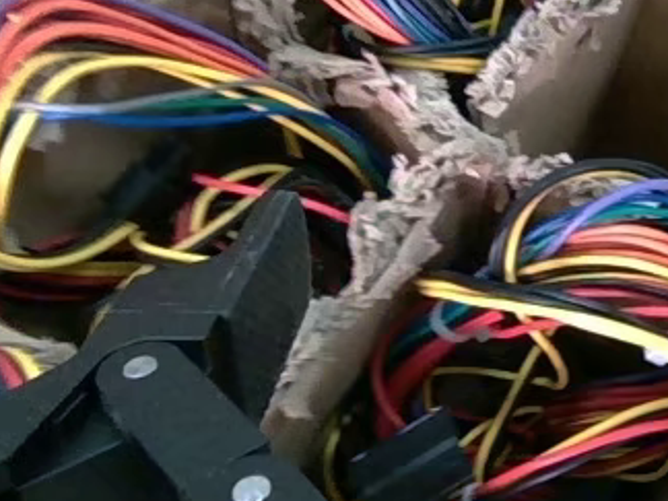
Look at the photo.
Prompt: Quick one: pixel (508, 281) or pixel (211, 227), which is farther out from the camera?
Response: pixel (211, 227)

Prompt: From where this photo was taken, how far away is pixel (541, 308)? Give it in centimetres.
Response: 16.0 centimeters

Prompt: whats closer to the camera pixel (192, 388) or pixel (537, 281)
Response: pixel (192, 388)

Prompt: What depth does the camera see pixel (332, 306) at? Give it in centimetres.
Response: 18.3 centimeters

